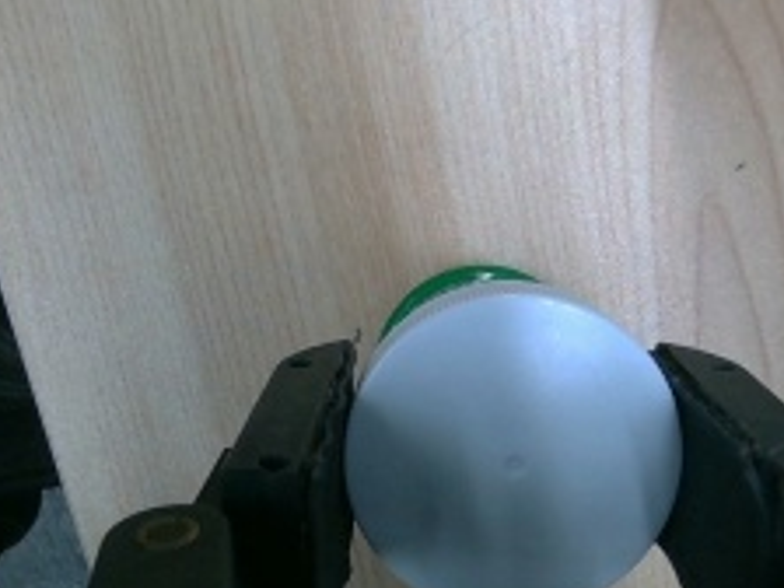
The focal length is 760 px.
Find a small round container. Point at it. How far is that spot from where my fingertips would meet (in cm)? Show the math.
Where the fingertips would meet: pixel (496, 397), depth ≈ 11.2 cm
Small round container: pixel (512, 435), depth ≈ 8.0 cm
Forward = object depth - fingertip depth = 8.0 - 11.2 = -3.2 cm
Right of the fingertips ≈ -0.1 cm
Down from the fingertips ≈ 0.2 cm
Straight-line distance = sqrt(forward^2 + right^2 + down^2) = sqrt((-3.2)^2 + (-0.1)^2 + 0.2^2) = 3.2 cm
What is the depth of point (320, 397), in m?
0.09
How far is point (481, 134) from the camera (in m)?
0.14
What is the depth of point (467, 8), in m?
0.13
